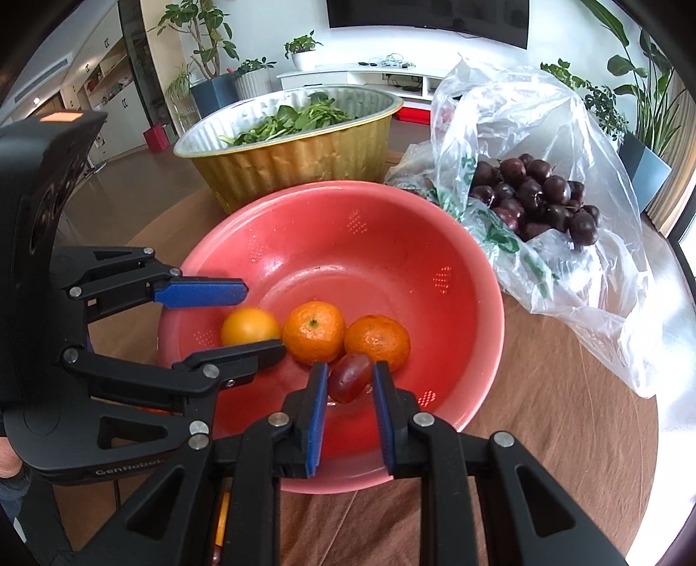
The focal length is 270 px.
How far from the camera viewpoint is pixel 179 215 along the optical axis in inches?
11.53

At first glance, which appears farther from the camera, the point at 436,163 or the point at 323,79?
the point at 323,79

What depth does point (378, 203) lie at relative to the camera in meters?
0.181

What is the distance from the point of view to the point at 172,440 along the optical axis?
0.211 feet

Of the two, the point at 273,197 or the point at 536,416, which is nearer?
the point at 536,416

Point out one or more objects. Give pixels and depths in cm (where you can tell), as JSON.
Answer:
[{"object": "clear plastic bag", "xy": [566, 183]}, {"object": "yellow-orange fruit", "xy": [249, 327], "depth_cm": 14.9}, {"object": "small dark red grape-like fruit", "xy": [350, 377], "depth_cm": 12.2}, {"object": "red colander bowl", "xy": [392, 227], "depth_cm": 18.5}]

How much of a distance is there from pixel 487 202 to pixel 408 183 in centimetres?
7.2

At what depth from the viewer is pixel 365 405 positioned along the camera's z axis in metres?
0.146

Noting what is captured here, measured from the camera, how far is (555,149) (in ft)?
0.621

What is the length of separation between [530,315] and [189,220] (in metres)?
0.380

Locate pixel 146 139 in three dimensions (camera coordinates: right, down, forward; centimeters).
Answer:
(-220.1, -176.4, 185.3)

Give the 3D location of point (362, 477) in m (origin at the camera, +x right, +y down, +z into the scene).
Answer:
(0.005, 0.066, 0.084)

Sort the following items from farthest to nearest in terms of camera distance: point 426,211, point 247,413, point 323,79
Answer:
point 323,79 > point 426,211 > point 247,413

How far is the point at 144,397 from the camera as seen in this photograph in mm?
75

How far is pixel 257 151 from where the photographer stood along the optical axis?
166 mm

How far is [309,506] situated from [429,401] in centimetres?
9.6

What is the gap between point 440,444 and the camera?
64mm

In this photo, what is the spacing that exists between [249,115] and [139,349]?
1.083 ft
